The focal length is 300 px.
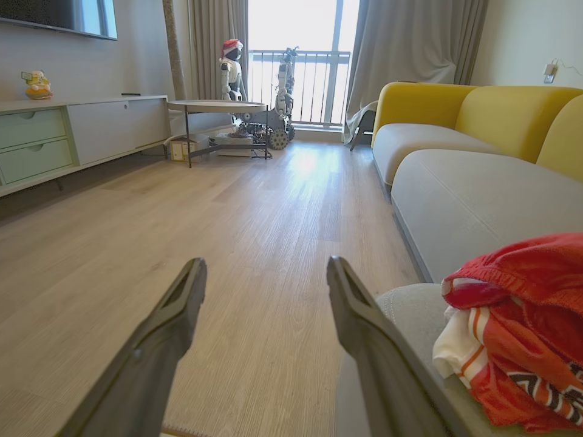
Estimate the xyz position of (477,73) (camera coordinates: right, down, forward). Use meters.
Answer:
(1.769, -1.383, 2.989)

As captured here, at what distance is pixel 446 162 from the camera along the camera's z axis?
1.19m

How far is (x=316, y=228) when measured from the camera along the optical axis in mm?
1413

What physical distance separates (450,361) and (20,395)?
80.2 cm

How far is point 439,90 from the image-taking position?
2439 millimetres

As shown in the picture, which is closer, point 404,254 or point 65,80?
point 404,254

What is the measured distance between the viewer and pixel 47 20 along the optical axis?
1.60m

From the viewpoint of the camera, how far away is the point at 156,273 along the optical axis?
999mm

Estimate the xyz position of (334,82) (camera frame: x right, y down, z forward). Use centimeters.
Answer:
(50.9, -163.8, 367.8)

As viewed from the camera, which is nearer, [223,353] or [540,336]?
[540,336]

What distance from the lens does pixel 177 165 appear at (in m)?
2.29

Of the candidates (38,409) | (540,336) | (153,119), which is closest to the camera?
(540,336)

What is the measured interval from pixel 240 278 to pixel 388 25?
3.33 meters

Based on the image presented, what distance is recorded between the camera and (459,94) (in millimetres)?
2398

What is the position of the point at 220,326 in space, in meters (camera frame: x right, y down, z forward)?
(-0.192, 0.294, 0.800)

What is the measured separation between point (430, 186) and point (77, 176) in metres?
2.12

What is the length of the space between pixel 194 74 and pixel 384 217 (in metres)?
2.73

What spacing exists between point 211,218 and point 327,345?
2.885 feet

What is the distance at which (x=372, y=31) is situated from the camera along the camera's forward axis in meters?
3.25

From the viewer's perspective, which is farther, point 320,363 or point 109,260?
point 109,260

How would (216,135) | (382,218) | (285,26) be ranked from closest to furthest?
(382,218) < (216,135) < (285,26)

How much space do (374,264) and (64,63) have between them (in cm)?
218.9

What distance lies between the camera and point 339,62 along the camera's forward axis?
3.59 metres
